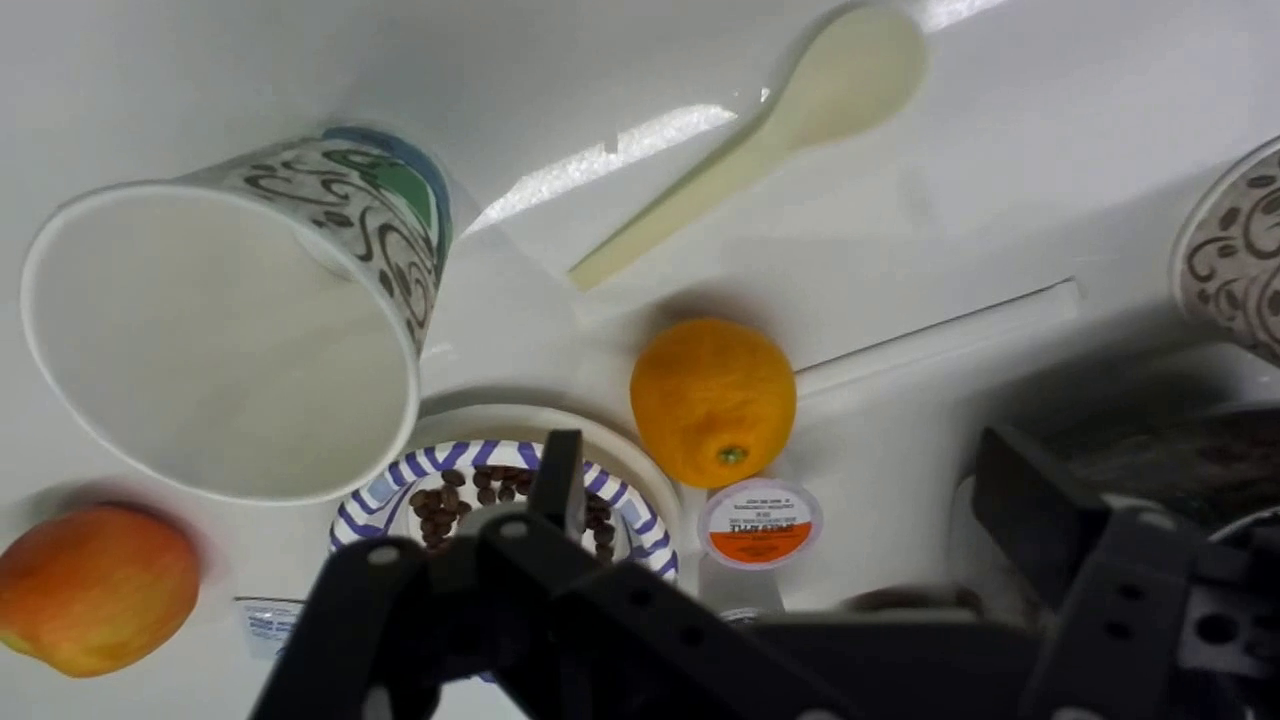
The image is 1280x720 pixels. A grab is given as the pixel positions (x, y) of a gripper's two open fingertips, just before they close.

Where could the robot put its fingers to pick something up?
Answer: [[606, 406], [822, 375]]

